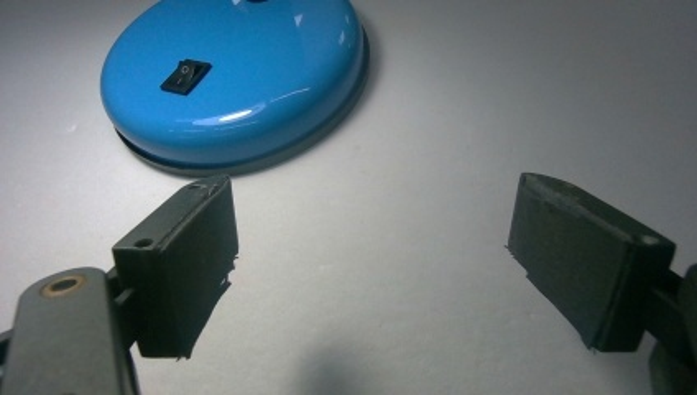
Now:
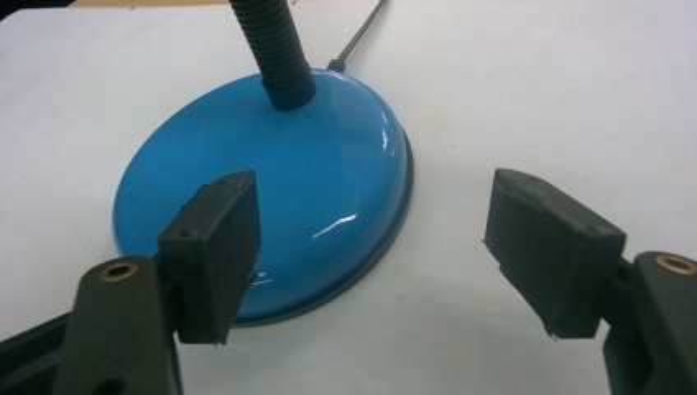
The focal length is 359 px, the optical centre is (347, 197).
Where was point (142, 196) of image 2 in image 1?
[128, 72]
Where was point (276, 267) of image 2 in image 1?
[255, 117]
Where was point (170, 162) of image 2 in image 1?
[151, 45]
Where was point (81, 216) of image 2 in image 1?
[64, 105]
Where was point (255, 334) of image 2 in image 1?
[238, 179]
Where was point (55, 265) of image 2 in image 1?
[45, 143]
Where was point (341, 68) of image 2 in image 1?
out of view
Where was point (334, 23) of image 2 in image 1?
out of view
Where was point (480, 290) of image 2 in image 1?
[420, 138]
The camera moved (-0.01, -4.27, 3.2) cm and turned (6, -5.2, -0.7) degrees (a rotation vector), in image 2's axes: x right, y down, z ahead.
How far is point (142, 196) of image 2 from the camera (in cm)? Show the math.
Same point in image 1: (128, 72)
Lens distortion: small
Corrected for the turn = (128, 72) rotated by (-6, 5.2, 0.7) degrees = (177, 115)
Disparity in y = 115 − 196 = -81 px
Pixels from centre = 115 − 197 = -82 px
Depth = (focal length × move down − pixels from centre × move ahead) / disparity = (359 × (-4.27) − (-82) × 3.2) / (-81) = (-1532.93 − (-262.4)) / (-81) = -1270.53 / (-81) = 15.7 cm
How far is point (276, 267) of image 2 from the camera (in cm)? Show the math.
Same point in image 1: (255, 117)
Lens distortion: small
Corrected for the turn = (255, 117) rotated by (-6, 5.2, 0.7) degrees = (291, 156)
Disparity in y = 156 − 267 = -111 px
Pixels from centre = 156 − 197 = -41 px
Depth = (focal length × move down − pixels from centre × move ahead) / disparity = (359 × (-4.27) − (-41) × 3.2) / (-111) = (-1532.93 − (-131.2)) / (-111) = -1401.73 / (-111) = 12.6 cm
